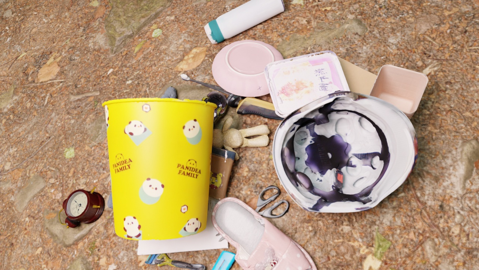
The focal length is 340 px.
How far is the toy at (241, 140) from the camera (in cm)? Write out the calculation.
Edges: (212, 139), (269, 139)
Physical span across the line of sight ≈ 13.6 cm
Span in the image = 269 − 212 = 57 px
Distance from the camera = focal length × physical span / span in the image = 340 × 13.6 / 57 = 81.1 cm
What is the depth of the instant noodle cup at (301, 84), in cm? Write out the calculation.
Edges: (269, 93), (341, 67)
Physical span across the line of sight ≈ 17.6 cm
Span in the image = √((341 − 269)² + (93 − 67)²) = 77 px
Distance from the camera = focal length × physical span / span in the image = 340 × 17.6 / 77 = 77.7 cm
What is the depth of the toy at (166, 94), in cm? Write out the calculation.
Edges: (174, 87), (107, 203)
Physical span across the line of sight ≈ 33.8 cm
Span in the image = √((174 − 107)² + (203 − 87)²) = 134 px
Distance from the camera = focal length × physical span / span in the image = 340 × 33.8 / 134 = 85.8 cm
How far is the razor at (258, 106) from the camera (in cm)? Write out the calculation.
Edges: (227, 97), (283, 118)
Physical span across the line of sight ≈ 14.6 cm
Span in the image = √((283 − 227)² + (118 − 97)²) = 60 px
Distance from the camera = focal length × physical span / span in the image = 340 × 14.6 / 60 = 82.7 cm
